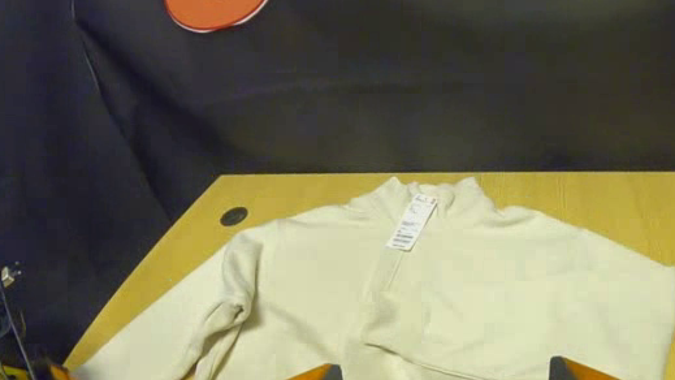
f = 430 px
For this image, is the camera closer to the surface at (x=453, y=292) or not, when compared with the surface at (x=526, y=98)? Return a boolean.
True

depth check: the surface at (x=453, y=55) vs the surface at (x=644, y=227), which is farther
I think the surface at (x=453, y=55).

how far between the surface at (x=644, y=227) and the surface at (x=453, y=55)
Estimated: 424 mm.

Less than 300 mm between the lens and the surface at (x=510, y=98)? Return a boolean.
False

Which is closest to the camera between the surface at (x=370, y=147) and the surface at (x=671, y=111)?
The surface at (x=671, y=111) is nearer.

